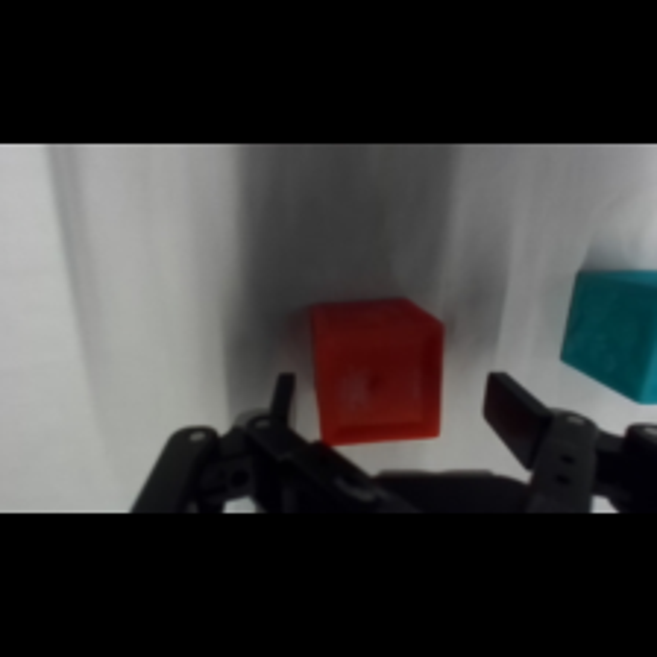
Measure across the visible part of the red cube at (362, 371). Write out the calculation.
True size ~ 5.7 cm
Opposite edges: (313, 375), (442, 365)
Size in the image = sqrt((442 - 313)**2 + (375 - 365)**2) = 129 px
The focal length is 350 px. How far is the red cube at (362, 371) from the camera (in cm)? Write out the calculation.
Distance from the camera = focal length * true size / size in the image = 350 * 5.7 / 129 = 15.5 cm
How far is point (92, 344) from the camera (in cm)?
19.2
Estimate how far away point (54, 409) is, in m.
0.201
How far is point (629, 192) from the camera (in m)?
0.192
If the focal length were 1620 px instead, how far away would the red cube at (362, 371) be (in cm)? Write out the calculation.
Distance from the camera = focal length * true size / size in the image = 1620 * 5.7 / 129 = 71.6 cm
